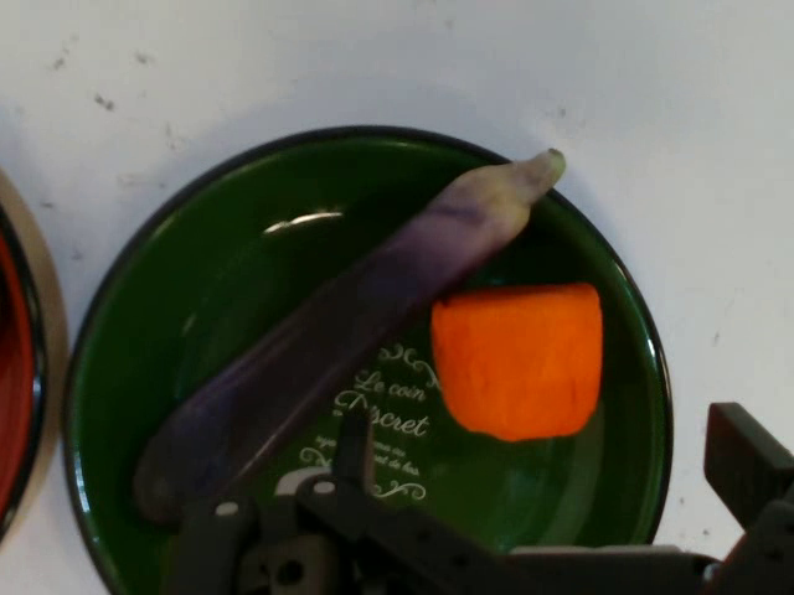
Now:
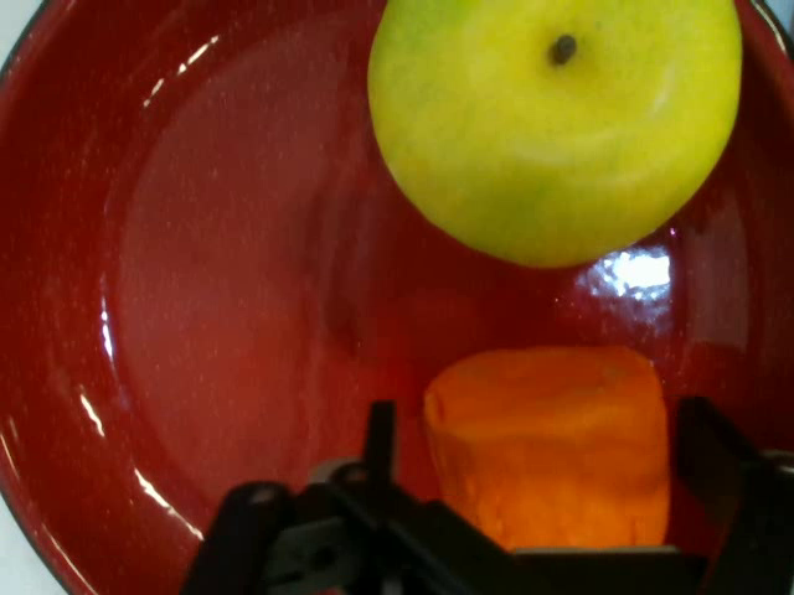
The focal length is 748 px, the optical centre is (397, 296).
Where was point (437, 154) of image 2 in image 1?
out of view
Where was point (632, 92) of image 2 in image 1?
out of view
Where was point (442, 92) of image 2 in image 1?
out of view
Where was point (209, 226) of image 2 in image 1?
out of view
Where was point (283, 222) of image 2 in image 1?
out of view
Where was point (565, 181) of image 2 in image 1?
out of view
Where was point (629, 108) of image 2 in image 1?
out of view
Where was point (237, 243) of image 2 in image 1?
out of view
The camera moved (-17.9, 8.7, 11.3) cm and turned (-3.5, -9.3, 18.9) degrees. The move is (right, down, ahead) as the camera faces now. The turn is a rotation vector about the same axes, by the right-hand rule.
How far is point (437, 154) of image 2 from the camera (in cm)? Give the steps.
Match in image 1: out of view, so can't triangulate
Depth ≈ 17.8 cm
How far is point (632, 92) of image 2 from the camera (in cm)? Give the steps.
Match in image 1: out of view, so can't triangulate
Depth ≈ 16.4 cm
